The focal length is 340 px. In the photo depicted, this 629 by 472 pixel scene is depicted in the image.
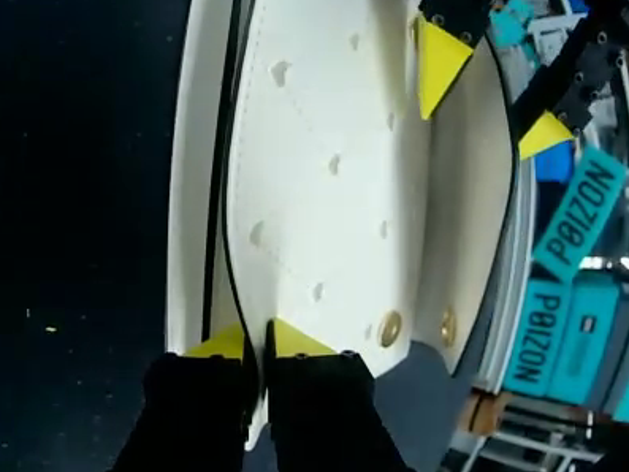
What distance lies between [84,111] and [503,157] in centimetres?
16.7

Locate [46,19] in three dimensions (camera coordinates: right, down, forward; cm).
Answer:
(-8.7, -7.1, 6.7)

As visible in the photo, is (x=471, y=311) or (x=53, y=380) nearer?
(x=53, y=380)

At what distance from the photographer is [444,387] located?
0.364 meters

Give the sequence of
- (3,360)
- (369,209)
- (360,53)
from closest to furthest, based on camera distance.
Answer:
(3,360), (360,53), (369,209)

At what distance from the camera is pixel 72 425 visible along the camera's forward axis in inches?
3.56

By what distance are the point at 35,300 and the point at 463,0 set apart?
0.180 m

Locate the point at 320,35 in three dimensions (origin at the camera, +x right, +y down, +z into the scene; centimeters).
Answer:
(0.4, -6.9, 10.3)

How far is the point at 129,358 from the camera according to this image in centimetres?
10.7

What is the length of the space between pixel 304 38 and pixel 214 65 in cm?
4.1

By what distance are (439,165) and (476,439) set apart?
3459 millimetres

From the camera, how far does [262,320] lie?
10.7 centimetres

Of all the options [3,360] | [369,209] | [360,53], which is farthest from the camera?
[369,209]

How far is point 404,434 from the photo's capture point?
308 mm

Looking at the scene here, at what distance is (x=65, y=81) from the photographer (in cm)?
7.8

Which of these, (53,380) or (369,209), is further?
(369,209)

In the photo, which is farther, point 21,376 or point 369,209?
point 369,209

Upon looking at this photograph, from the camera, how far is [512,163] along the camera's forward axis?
128mm

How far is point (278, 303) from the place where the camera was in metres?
0.115

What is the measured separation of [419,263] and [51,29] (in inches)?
8.00

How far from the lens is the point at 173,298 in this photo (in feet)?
0.387

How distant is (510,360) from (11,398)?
1108mm

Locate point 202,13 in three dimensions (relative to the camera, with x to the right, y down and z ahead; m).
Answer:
(-0.043, -0.089, 0.108)
